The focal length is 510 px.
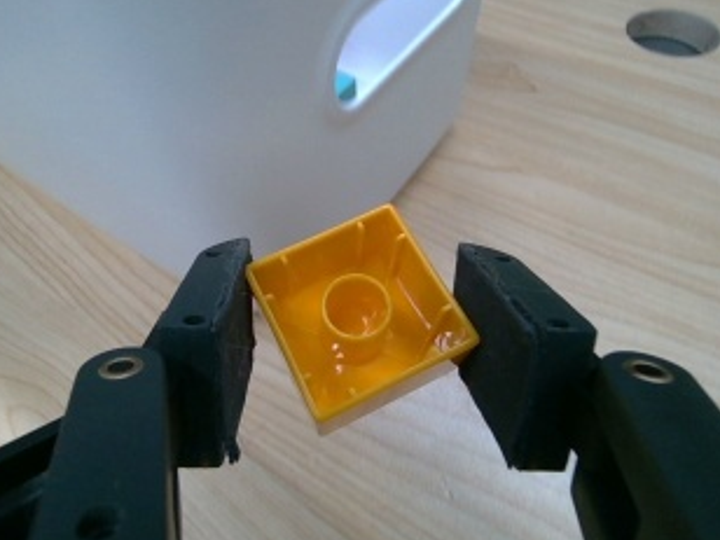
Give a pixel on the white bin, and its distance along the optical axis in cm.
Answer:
[169, 101], 11.0 cm

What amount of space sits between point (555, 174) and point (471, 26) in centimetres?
8.3

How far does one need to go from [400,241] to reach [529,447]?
0.147 ft

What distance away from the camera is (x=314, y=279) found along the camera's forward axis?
0.115m

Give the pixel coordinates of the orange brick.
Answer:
(361, 333)

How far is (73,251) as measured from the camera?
0.761ft

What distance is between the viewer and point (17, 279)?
224 mm

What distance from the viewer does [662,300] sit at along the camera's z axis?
0.212 metres

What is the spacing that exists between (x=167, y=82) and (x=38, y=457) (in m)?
0.078

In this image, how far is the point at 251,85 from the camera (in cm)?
11.4

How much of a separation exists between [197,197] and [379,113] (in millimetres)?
68

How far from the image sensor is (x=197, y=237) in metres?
0.160

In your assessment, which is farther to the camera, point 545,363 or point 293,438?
point 293,438

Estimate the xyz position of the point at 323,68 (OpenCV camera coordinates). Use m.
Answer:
(-0.009, -0.051, 0.129)

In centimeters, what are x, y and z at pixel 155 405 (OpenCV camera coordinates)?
(-2.6, 1.7, 6.1)

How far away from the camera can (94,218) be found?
22.1 cm

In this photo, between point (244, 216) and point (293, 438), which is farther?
point (293, 438)

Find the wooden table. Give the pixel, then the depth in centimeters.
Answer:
(634,197), 24.2 centimeters

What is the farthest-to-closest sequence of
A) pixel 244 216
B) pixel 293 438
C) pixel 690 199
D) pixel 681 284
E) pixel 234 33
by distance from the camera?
pixel 690 199, pixel 681 284, pixel 293 438, pixel 244 216, pixel 234 33

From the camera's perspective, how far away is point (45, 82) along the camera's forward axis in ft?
0.434
